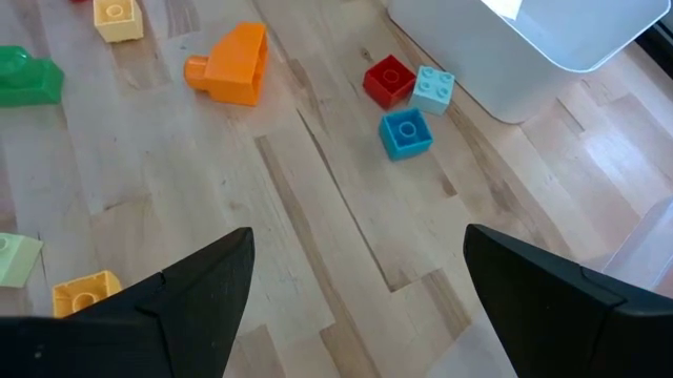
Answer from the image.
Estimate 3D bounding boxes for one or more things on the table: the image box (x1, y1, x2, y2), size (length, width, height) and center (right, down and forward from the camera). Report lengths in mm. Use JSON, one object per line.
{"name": "orange toy block", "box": [184, 22, 268, 106], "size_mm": [64, 60, 31], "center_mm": [-90, -104, 285]}
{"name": "light blue toy block", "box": [380, 108, 433, 161], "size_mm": [39, 38, 23], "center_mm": [54, -41, 278]}
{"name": "red toy block", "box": [363, 55, 415, 109], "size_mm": [36, 35, 23], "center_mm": [45, -89, 296]}

